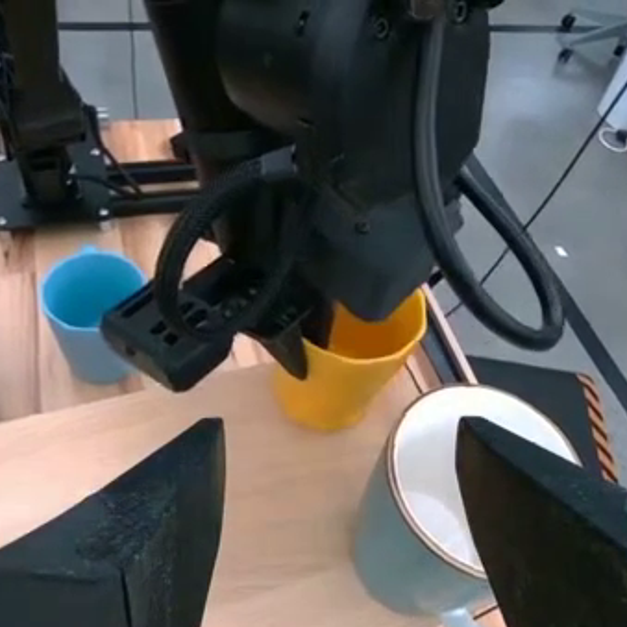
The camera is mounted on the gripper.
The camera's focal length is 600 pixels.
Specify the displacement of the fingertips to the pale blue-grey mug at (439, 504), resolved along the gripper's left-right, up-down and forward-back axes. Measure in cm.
Move 5.4cm right, 10.4cm down and 12.2cm forward.
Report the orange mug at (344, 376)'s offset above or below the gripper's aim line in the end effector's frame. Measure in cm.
Go 8.5cm down.
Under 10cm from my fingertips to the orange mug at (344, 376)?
no
